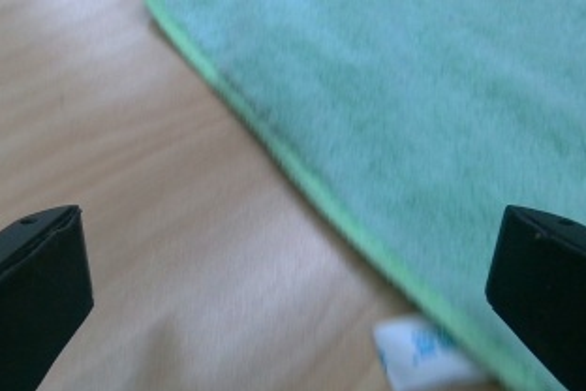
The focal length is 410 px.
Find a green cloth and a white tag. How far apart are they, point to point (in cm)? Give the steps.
Green cloth: pixel (436, 111), depth ≈ 16.6 cm
White tag: pixel (427, 365), depth ≈ 12.2 cm
Difference across the image ≈ 9.1 cm
Depth difference = 16.6 − 12.2 = 4.4 cm
Distance = √(difference across the image² + depth difference²) = √(9.1² + 4.4²) = 10.1 cm
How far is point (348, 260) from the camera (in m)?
0.138
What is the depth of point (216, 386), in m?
0.121
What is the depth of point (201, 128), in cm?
16.4
